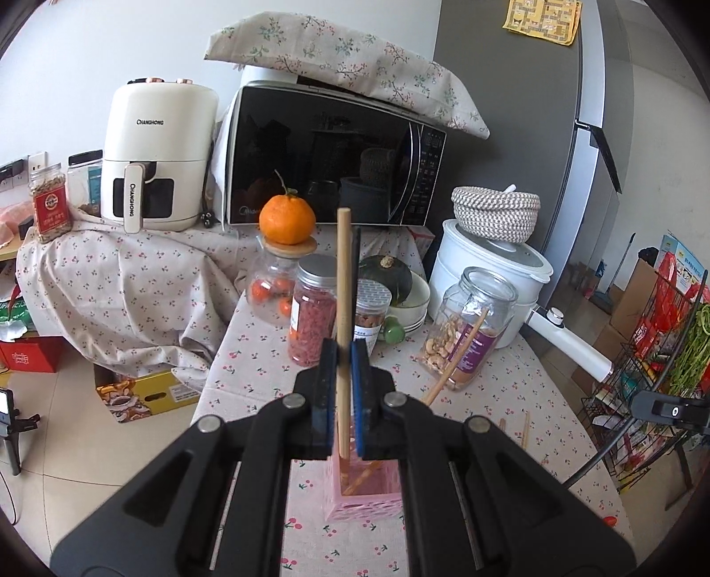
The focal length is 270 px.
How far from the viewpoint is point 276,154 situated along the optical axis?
1.346 ft

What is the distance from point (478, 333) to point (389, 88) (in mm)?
440

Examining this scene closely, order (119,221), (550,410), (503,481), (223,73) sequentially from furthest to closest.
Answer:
(223,73)
(119,221)
(550,410)
(503,481)

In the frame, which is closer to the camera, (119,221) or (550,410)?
(550,410)

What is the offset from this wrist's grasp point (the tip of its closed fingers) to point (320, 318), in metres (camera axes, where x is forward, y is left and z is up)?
(0.190, 0.027, -0.013)

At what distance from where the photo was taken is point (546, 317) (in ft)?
1.239

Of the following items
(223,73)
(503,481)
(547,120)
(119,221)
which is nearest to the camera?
(503,481)

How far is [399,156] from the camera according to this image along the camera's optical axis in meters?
0.508

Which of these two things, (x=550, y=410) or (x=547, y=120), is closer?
(x=550, y=410)

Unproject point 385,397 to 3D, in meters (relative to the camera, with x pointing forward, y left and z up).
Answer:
(0.077, -0.013, -0.036)

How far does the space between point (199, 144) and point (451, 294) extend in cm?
49.7

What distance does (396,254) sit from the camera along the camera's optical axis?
0.696 m

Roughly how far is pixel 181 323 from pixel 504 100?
0.945 meters

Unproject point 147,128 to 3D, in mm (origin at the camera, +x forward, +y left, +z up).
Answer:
(320, 332, 255)

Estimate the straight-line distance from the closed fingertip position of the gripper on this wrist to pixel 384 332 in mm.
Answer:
239

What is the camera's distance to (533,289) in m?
0.370

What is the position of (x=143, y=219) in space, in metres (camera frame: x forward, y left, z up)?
(0.393, 0.366, 0.107)

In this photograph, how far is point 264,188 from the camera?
0.432 m

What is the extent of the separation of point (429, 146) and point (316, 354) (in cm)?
47.9

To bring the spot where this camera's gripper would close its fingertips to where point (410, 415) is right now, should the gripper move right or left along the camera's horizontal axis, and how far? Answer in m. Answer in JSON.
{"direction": "right", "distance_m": 0.019}

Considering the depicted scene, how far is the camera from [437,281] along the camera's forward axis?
18.90 inches

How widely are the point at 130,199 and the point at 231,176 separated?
0.178 m

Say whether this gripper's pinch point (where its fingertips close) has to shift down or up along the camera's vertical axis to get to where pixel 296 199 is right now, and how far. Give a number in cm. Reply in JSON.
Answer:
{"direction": "up", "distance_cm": 14.8}

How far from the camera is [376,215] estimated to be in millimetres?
567

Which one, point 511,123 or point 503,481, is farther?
point 511,123

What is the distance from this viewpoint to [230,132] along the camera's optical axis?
14.94 inches

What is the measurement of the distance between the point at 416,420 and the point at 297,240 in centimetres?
34.1
